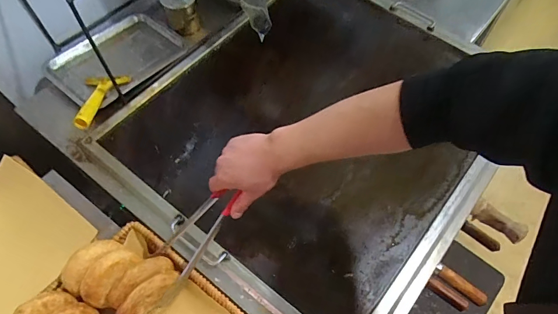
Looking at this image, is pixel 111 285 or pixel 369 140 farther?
pixel 111 285

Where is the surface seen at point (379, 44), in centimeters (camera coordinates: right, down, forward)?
(26.8, -29.3, 98.1)

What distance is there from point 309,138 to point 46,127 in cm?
63.5

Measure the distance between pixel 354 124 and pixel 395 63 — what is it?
582 millimetres

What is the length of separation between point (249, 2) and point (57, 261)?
0.666 metres

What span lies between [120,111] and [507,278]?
4.770 ft

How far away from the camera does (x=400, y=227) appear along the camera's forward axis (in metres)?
0.724

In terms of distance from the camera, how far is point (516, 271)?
4.400 feet

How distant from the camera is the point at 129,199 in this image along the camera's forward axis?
0.747 metres

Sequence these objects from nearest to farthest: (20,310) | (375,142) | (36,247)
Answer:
1. (375,142)
2. (20,310)
3. (36,247)

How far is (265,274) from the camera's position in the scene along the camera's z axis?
0.667 meters

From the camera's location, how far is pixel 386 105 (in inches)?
18.12

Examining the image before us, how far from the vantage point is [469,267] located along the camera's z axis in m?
1.383

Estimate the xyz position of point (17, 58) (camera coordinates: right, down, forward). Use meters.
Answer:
(-0.595, -0.220, 0.890)

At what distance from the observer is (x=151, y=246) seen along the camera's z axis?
0.714 metres

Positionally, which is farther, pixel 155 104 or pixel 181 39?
pixel 181 39

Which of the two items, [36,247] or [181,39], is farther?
[181,39]

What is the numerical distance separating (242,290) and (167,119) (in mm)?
422

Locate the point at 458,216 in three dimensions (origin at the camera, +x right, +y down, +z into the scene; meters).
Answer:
(0.363, 0.120, 0.713)

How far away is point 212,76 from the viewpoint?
87.7 cm

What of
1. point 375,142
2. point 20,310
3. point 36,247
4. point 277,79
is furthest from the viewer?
point 277,79

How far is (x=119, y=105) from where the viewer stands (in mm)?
835

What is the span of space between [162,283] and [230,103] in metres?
0.453
